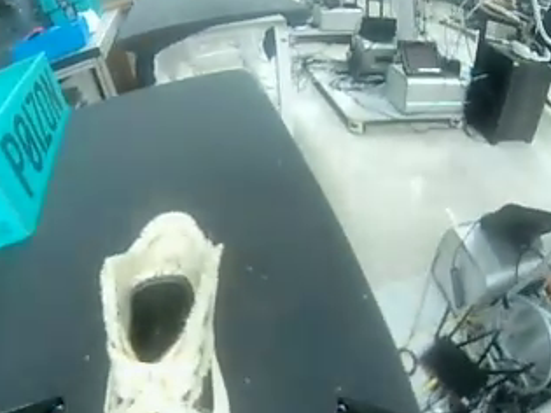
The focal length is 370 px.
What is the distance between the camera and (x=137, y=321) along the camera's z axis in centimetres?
24.9

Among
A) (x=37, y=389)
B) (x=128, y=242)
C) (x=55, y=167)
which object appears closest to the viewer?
(x=37, y=389)

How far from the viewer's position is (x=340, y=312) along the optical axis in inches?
13.11

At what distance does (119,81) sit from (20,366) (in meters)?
1.37

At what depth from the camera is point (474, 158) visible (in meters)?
1.79

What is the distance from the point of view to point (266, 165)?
500 millimetres

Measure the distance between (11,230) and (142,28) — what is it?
3.500 ft

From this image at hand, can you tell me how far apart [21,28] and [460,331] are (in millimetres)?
2080

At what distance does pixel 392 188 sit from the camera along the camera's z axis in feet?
5.23

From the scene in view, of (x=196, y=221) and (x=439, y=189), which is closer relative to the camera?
(x=196, y=221)

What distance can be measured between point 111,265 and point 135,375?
89 millimetres

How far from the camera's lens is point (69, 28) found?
1.19 m

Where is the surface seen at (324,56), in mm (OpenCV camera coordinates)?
(403, -1123, 2613)

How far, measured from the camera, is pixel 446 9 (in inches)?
150.22

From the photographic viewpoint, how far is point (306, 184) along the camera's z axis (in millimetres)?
469

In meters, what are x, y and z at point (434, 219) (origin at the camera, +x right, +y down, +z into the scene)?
(0.669, 0.029, 1.453)

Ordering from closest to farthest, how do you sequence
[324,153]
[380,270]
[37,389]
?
[37,389] → [380,270] → [324,153]

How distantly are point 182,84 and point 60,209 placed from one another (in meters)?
0.39

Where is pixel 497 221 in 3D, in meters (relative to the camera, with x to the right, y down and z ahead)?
(0.624, 0.009, 0.900)

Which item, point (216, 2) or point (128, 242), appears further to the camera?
point (216, 2)

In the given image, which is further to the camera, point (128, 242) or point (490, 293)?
point (490, 293)

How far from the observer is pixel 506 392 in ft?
2.58

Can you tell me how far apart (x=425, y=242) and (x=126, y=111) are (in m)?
1.15
